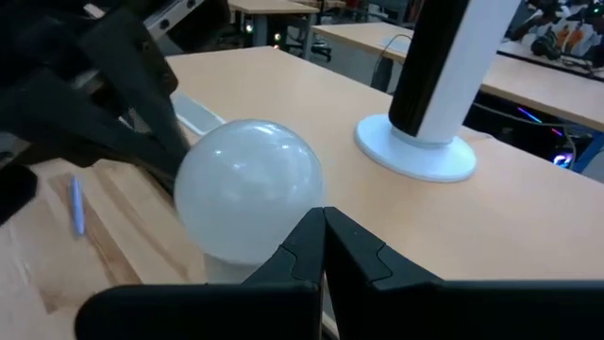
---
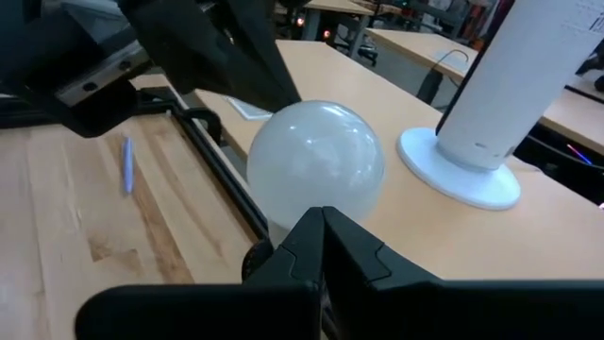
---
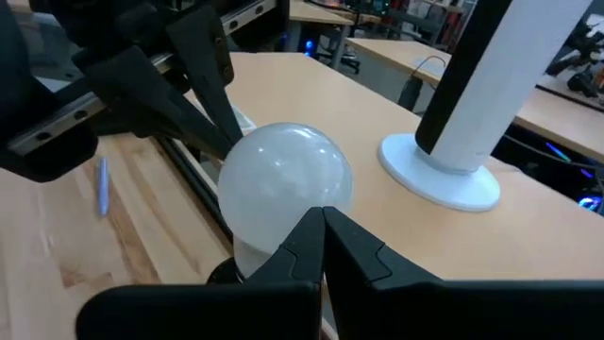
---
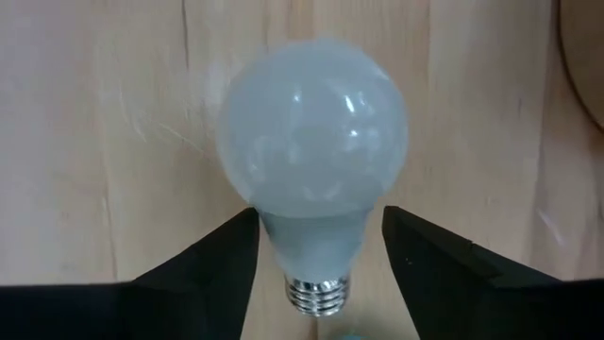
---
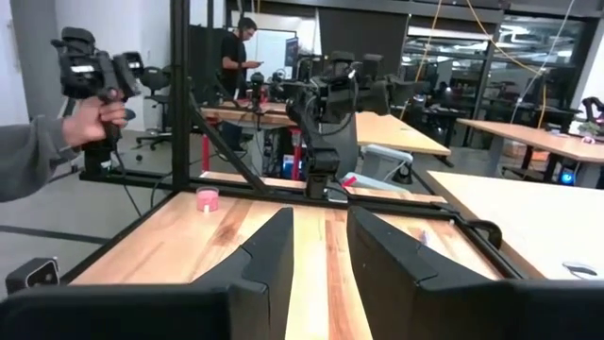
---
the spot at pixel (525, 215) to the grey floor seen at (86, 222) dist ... 2449 mm
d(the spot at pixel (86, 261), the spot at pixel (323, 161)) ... 512 mm
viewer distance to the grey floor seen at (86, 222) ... 2107 mm
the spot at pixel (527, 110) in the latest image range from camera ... 3671 mm
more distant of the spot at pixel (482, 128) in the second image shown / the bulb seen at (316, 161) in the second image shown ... the spot at pixel (482, 128) in the second image shown
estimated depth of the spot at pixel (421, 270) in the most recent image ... 64 mm
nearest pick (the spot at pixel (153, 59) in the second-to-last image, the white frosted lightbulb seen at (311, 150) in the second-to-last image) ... the white frosted lightbulb seen at (311, 150) in the second-to-last image
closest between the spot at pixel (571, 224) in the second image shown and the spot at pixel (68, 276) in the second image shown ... the spot at pixel (68, 276) in the second image shown
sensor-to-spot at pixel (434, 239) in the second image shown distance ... 532 mm
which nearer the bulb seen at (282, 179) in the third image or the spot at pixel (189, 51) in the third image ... the bulb seen at (282, 179) in the third image
